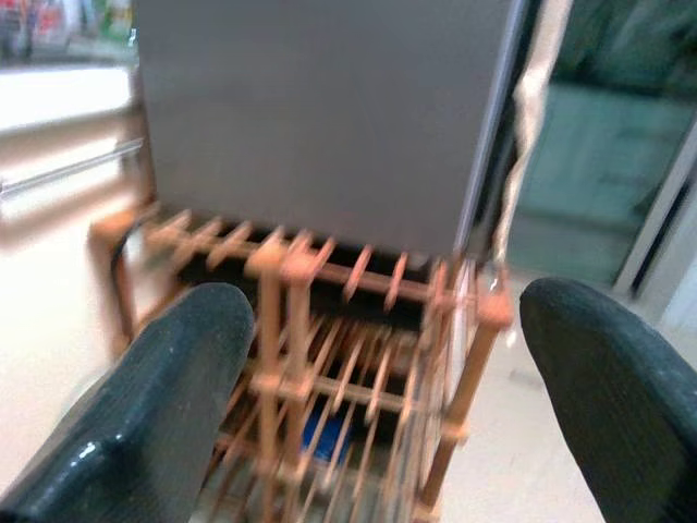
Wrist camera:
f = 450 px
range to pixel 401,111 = 17.8 inches
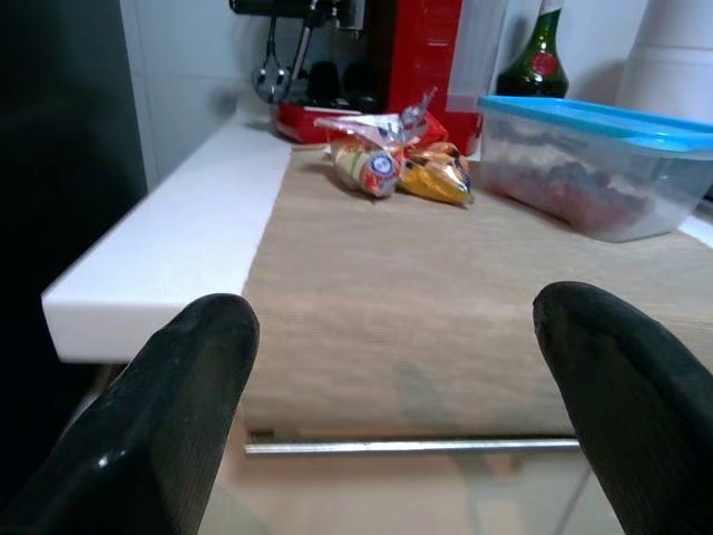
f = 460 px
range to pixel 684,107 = 21.3 inches
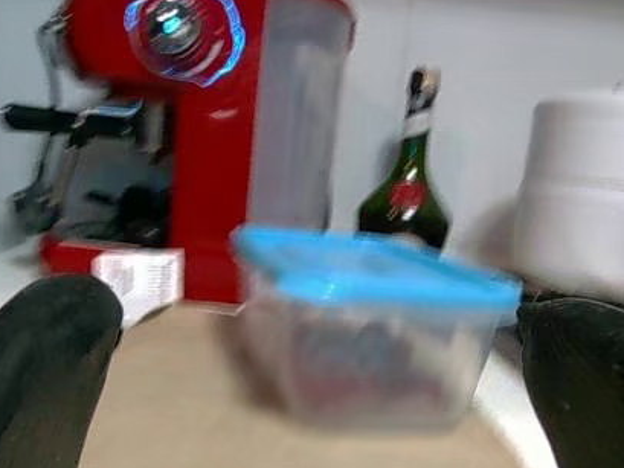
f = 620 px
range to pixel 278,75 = 20.3 inches
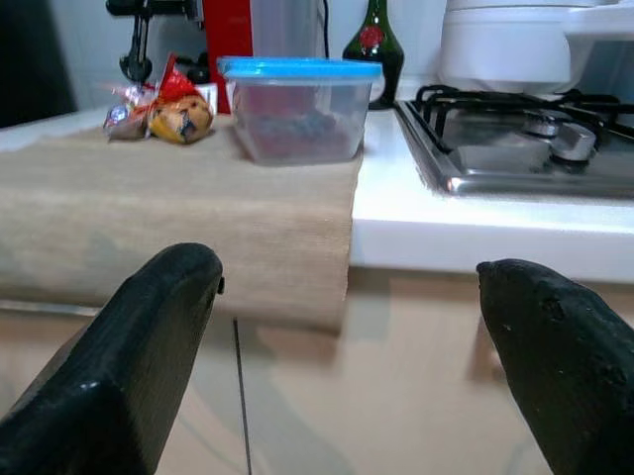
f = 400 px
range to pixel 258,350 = 12.2 inches
